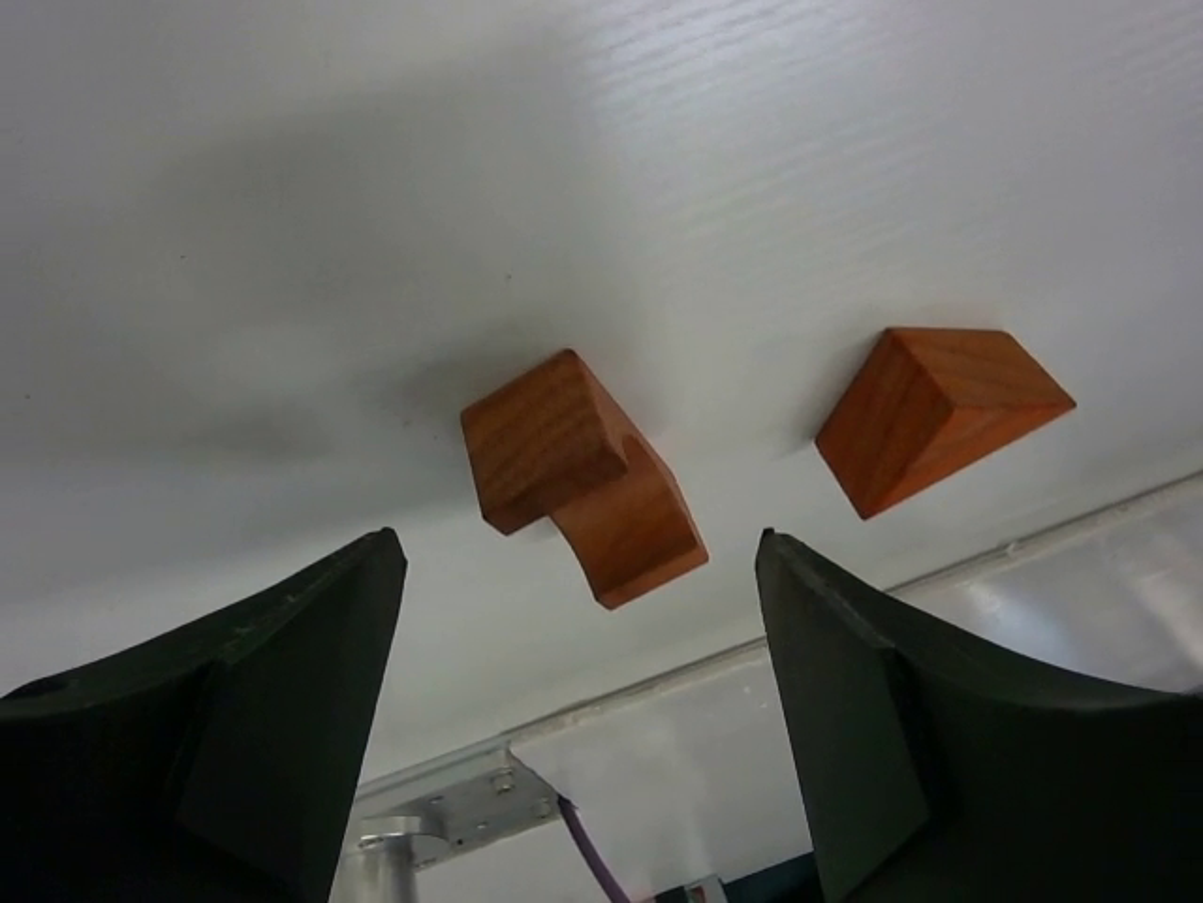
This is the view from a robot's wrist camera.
Is the reddish-brown wedge at 940,416 less broad than 0.018 meters? Reply YES or NO.
Answer: NO
I need the reddish-brown wedge at 940,416 at the reddish-brown arch block at 579,476. Do I move it left or right in the picture?
Answer: left
